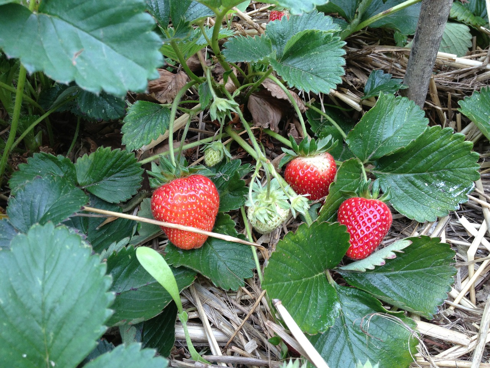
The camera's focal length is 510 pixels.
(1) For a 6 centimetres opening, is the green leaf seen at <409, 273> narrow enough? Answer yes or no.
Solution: yes
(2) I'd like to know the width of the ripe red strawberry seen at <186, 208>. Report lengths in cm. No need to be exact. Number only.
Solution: 4
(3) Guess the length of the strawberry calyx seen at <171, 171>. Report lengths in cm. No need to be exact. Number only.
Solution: 3
